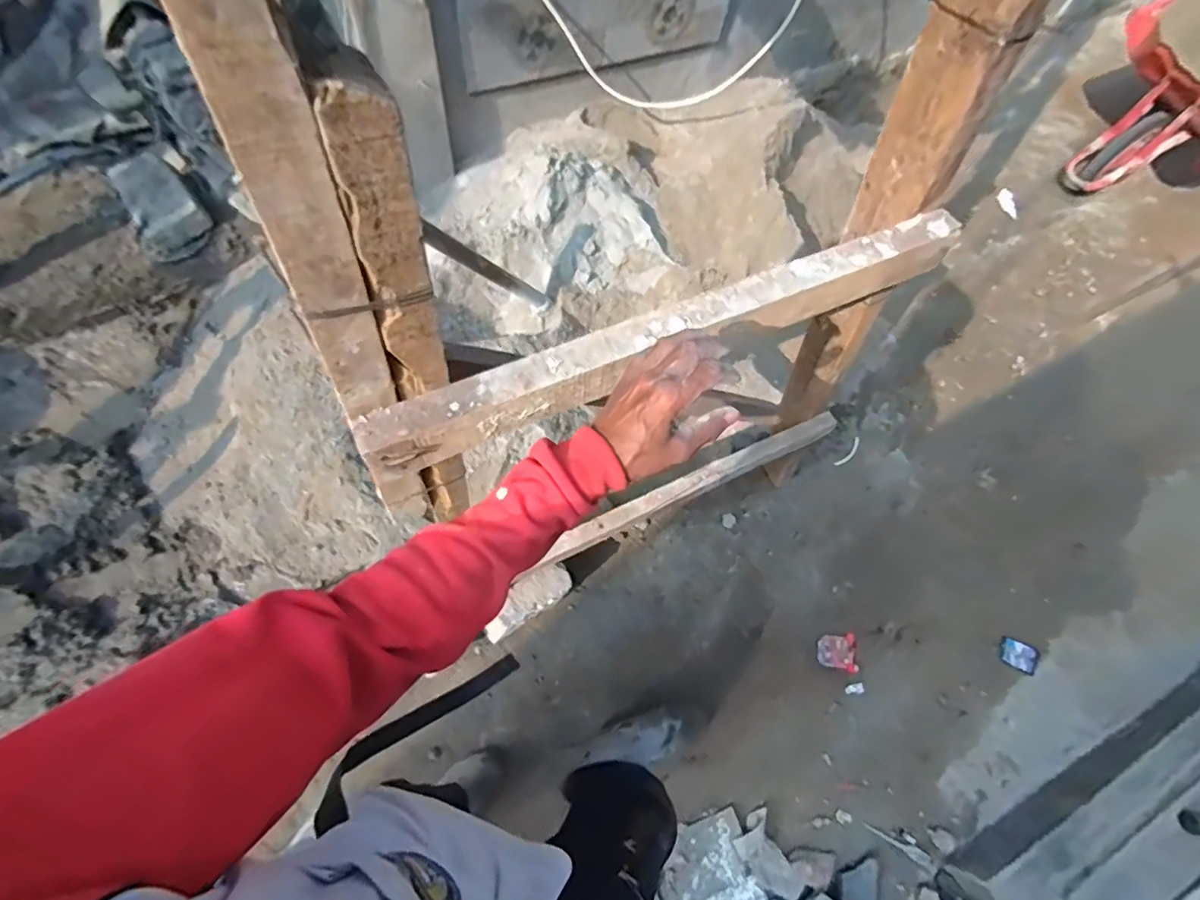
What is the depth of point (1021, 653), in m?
1.401
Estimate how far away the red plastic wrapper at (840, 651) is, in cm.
135.8
